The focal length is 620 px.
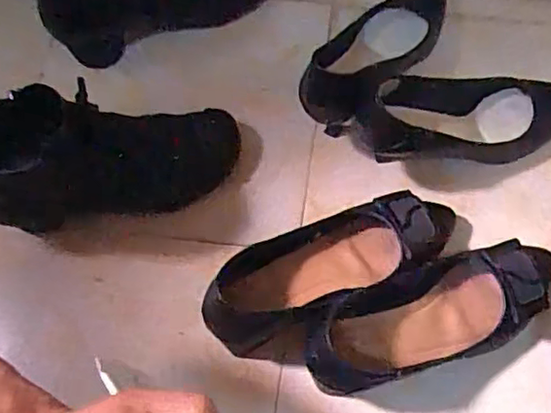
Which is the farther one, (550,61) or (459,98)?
(550,61)

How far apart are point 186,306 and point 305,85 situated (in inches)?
8.88

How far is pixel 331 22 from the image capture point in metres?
0.696

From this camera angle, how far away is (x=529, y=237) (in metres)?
0.565

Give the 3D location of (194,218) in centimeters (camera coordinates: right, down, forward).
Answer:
(-7.6, 1.1, 60.7)

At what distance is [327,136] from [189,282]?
0.651 feet

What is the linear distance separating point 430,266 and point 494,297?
0.071 m

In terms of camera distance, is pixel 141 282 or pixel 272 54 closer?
pixel 141 282

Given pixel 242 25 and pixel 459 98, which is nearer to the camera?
pixel 459 98

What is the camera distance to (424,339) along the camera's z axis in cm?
51.6

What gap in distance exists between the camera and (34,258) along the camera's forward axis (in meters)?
0.605

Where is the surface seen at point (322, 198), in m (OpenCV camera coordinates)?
(0.046, -0.008, 0.603)

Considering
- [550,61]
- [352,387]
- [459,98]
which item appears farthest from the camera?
[550,61]

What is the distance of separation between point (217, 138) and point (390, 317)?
243 millimetres

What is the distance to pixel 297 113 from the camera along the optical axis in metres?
0.650

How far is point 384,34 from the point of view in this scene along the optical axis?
0.658m

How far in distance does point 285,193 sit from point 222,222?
0.067 meters

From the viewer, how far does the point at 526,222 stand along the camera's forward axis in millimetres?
573

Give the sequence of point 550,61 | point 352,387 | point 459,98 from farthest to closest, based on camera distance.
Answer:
point 550,61 → point 459,98 → point 352,387

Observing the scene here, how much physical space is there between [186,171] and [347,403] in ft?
0.863

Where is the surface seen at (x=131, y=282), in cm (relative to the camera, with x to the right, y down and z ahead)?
(-13.1, 7.0, 59.0)

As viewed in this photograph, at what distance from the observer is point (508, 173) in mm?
598

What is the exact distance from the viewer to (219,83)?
0.689m
